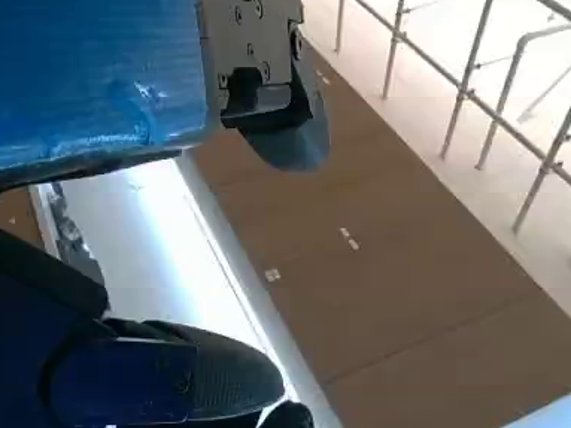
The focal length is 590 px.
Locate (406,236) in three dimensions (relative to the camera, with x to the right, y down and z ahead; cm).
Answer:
(46.5, 9.0, 235.4)

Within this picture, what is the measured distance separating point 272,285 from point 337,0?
2.131 meters

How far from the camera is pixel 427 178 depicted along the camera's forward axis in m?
2.560

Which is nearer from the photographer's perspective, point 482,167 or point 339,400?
point 339,400

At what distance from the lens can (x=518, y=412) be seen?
1.893 m

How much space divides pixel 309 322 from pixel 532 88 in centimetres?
153.9

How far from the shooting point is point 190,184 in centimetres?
259.0

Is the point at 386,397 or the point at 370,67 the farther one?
the point at 370,67

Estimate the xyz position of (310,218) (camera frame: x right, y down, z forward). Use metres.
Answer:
(0.098, 0.020, 2.419)

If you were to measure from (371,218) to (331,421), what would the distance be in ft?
2.810

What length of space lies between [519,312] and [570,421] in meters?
0.946

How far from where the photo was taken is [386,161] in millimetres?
2623

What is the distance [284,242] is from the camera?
234.4 cm

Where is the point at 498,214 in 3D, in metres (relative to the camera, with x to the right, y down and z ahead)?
(0.973, 0.004, 2.822)

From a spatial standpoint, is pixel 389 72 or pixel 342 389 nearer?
pixel 342 389

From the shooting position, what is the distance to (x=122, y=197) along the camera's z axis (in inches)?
108.11

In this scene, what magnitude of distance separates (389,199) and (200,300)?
882 millimetres

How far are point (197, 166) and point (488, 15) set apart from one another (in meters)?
1.473

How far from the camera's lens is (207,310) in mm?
2327

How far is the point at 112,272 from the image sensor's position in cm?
245.2

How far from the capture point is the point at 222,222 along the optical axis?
2.441m
